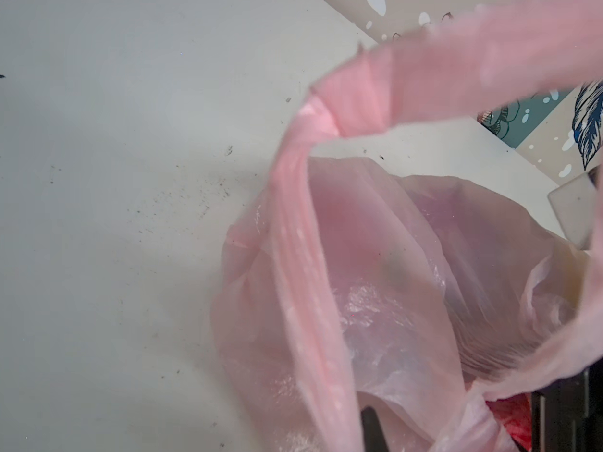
Prompt: Could you estimate how far the spot at pixel x=105, y=262 is from the camera? (in mm) Answer in JSON.
Response: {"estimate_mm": 215}

Prompt: Find the distance between the spot at pixel x=44, y=418 and the camera. (in mm) Answer in JSON.
Response: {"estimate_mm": 169}

Prompt: What's the range from the camera to the spot at pixel x=166, y=352? (in mm) Answer in JSON.
Response: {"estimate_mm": 199}

Prompt: Tell me which of the spot at pixel x=19, y=203 and the spot at pixel x=58, y=26 sits nearer to the lens. Answer in JSON.
Response: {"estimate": "spot at pixel x=19, y=203"}

Prompt: The spot at pixel x=179, y=321 — depth? (in mm) Answer in JSON.
Response: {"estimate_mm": 210}

Prompt: Along the viewing direction, how far away is the spot at pixel x=112, y=174? (in mm) Answer in JSON.
Response: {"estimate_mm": 247}

Prompt: How far is the spot at pixel x=105, y=262 to the spot at pixel x=44, y=418? (in mm) Answer in JSON.
Response: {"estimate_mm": 78}

